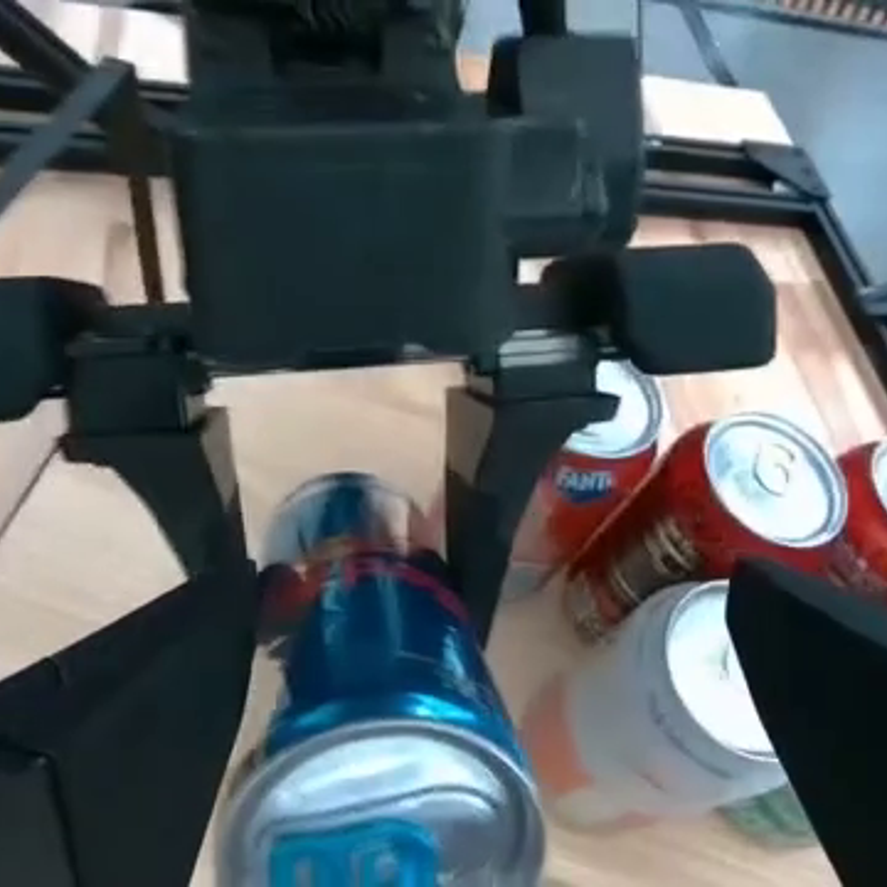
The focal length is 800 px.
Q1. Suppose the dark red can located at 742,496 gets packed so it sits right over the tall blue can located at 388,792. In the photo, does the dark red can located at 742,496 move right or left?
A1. left

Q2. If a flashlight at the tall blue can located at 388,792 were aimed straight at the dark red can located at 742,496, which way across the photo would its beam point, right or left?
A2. right

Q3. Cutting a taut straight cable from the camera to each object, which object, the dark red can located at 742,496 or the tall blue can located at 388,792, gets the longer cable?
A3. the dark red can

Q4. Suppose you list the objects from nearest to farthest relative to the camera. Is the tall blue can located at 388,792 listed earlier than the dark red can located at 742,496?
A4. yes

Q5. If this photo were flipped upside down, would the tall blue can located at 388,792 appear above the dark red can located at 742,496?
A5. yes

